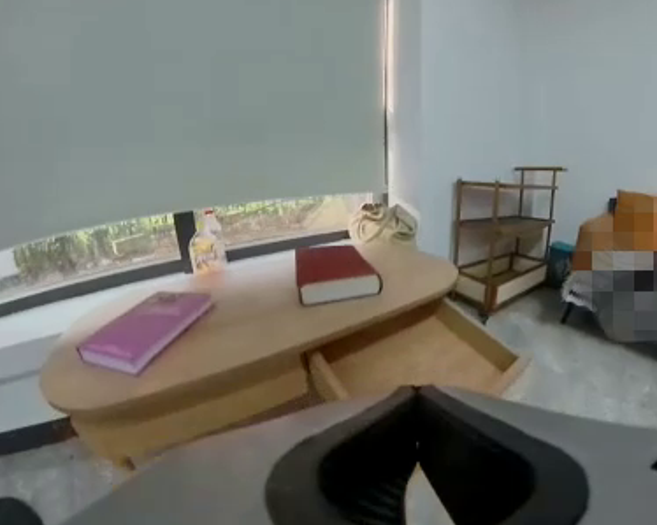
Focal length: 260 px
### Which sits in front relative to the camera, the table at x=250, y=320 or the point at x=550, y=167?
table at x=250, y=320

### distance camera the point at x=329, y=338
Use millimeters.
429

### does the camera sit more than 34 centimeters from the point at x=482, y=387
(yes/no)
yes

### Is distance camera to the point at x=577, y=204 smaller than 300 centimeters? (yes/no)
yes

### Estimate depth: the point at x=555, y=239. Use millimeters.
1343

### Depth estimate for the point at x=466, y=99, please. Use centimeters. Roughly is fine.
111

